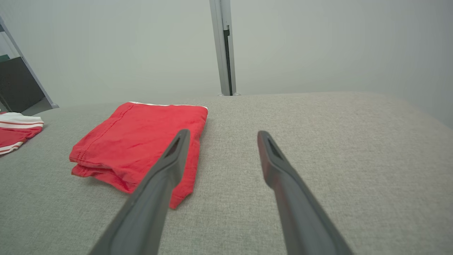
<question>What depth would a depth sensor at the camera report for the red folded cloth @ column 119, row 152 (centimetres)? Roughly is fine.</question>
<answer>21 cm</answer>
